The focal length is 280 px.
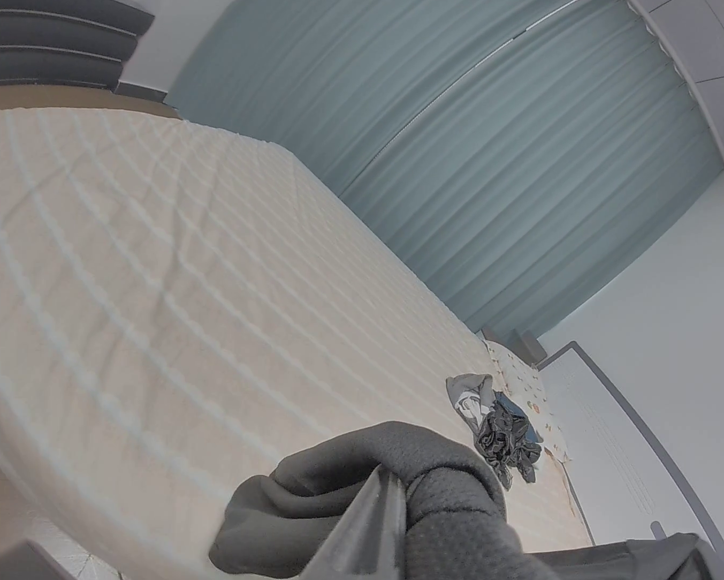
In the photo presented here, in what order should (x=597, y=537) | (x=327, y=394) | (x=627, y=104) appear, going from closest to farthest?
1. (x=327, y=394)
2. (x=597, y=537)
3. (x=627, y=104)

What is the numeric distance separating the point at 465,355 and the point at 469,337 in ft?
1.036

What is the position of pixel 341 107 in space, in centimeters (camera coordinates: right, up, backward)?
(-15.7, 112.6, -158.6)

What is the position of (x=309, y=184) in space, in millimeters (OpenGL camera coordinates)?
(-244, 477, -1244)

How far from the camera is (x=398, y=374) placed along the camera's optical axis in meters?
0.629

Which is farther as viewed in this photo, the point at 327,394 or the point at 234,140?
the point at 234,140

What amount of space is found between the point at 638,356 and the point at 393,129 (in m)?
1.903

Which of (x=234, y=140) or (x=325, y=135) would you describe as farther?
(x=325, y=135)

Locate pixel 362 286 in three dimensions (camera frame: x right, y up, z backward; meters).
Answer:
(-0.001, 0.012, -0.851)

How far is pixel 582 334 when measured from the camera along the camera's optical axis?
1.434 m

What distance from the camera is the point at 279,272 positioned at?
0.584 meters

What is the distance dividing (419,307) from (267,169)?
78.9cm

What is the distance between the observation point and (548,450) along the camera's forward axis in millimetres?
935

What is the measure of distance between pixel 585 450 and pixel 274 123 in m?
2.553

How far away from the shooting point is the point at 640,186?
128.0 cm

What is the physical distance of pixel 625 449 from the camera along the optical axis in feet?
2.361

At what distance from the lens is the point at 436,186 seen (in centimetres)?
163.2

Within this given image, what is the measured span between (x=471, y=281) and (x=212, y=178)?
1592mm

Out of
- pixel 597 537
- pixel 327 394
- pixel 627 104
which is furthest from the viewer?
pixel 627 104

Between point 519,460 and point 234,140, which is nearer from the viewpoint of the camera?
point 519,460

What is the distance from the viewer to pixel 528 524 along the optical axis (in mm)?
481

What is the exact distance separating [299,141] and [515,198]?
1.408 meters

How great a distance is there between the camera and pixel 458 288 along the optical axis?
1803 mm
